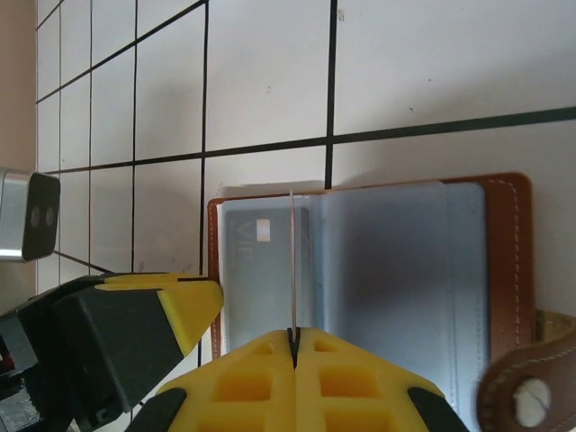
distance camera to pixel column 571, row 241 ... 0.106 m
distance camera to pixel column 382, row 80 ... 0.146 m
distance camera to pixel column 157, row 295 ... 0.169 m
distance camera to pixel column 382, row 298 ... 0.134 m
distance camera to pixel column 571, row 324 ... 0.105 m
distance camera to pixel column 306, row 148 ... 0.173 m
